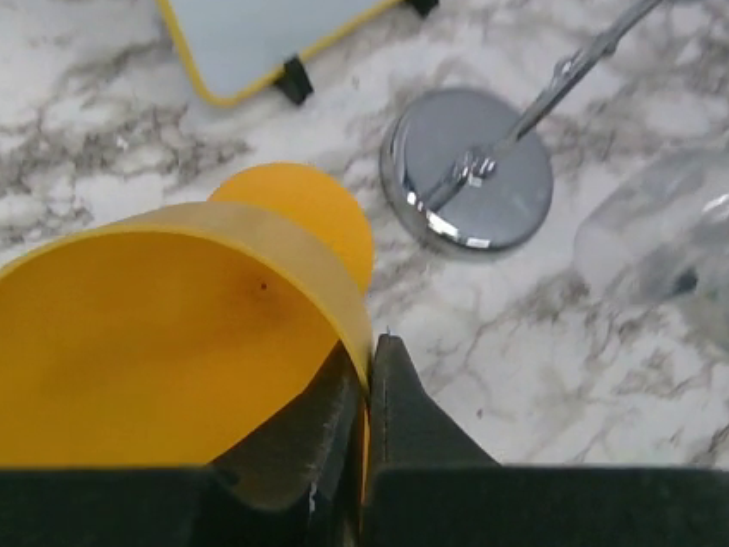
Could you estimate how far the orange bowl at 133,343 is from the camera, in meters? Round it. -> 0.18 meters
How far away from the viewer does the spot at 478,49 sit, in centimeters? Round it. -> 59 centimeters
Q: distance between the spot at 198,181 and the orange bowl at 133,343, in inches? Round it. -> 13 inches
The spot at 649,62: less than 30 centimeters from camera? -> No
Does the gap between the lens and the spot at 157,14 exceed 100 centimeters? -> No
